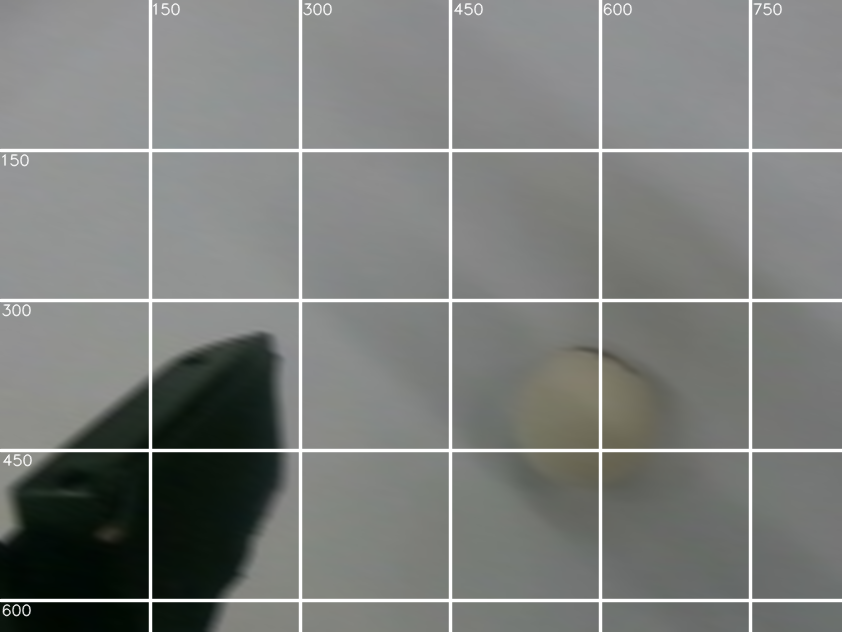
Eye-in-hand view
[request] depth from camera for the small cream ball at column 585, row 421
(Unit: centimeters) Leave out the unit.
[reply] 18.6
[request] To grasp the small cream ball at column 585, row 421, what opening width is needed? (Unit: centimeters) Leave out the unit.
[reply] 4.0
